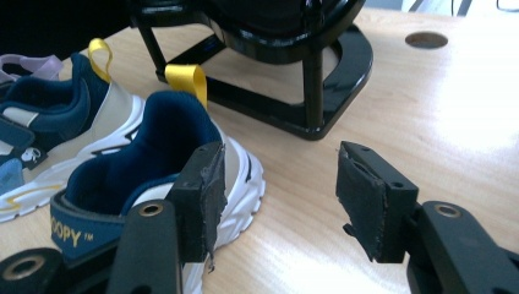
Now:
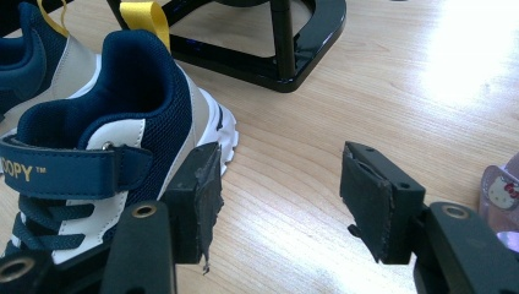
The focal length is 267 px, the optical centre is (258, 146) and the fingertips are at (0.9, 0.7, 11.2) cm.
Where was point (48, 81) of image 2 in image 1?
[89, 123]
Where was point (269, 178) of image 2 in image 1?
[295, 232]
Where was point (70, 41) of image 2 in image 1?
[112, 86]
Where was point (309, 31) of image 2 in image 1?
[336, 78]
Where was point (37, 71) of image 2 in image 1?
[81, 115]
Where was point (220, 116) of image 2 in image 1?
[249, 168]
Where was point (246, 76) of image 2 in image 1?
[274, 121]
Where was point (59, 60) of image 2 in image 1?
[101, 104]
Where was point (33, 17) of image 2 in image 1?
[83, 68]
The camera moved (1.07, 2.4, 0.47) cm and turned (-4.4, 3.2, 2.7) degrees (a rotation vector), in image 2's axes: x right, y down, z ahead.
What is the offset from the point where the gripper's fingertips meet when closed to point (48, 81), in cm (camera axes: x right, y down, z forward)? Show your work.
Match in image 1: (89, 123)
Lens distortion: small
Without the rotation = (89, 123) rotated by (4.4, -3.2, -2.7) degrees = (64, 110)
Parallax in y = 110 - 81 = 29 px
Pixels from centre = 110 - 146 = -36 px
Depth = (focal length * move down - pixels from centre * move ahead) / parallax = (267 * 2.4 - (-36) * 0.47) / 29 = (640.8 - (-16.92)) / 29 = 657.72 / 29 = 22.7 cm
Right of the camera ≈ -18.1 cm
Down from the camera ≈ -5.6 cm
From the fingertips = (right, down, depth) - fingertips = (-18.1, -5.6, 22.7) - (0.9, 0.7, 11.2) = (-19.0, -6.3, 11.5) cm
Is that point where the fingertips would close? no
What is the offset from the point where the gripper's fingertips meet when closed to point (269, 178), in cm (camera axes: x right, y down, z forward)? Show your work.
Match in image 1: (295, 232)
Lens distortion: small
Without the rotation = (295, 232) rotated by (4.4, -3.2, -2.7) degrees = (283, 208)
Parallax in y = 208 - 178 = 30 px
Pixels from centre = 208 - 146 = 62 px
Depth = (focal length * move down - pixels from centre * move ahead) / parallax = (267 * 2.4 - 62 * 0.47) / 30 = (640.8 - 29.14) / 30 = 611.66 / 30 = 20.4 cm
Right of the camera = (x - centre x) * depth / focal length = (269 - 258) * 20.4 / 267 = 0.8 cm
Down from the camera = (y - centre y) * depth / focal length = (178 - 146) * 20.4 / 267 = 2.4 cm
From the fingertips = (right, down, depth) - fingertips = (0.8, 2.4, 20.4) - (0.9, 0.7, 11.2) = (-0.1, 1.7, 9.2) cm
Is that point where the fingertips would close? no
